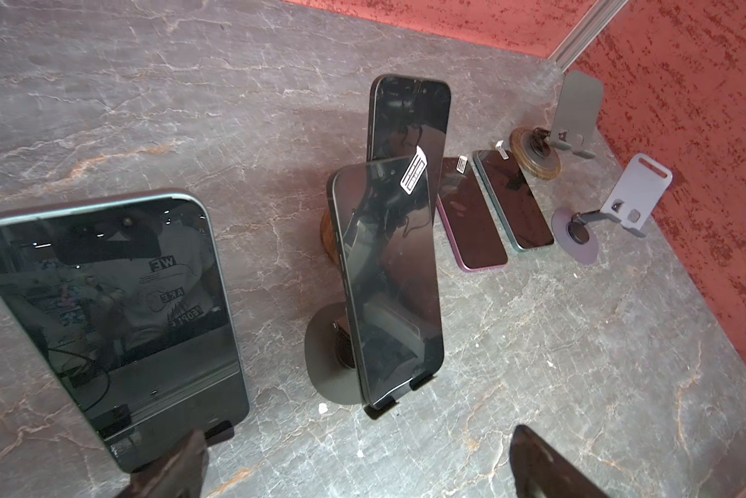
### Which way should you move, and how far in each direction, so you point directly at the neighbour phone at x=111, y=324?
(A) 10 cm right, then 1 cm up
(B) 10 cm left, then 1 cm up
B

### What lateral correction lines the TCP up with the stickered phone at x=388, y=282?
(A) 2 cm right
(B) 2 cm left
A

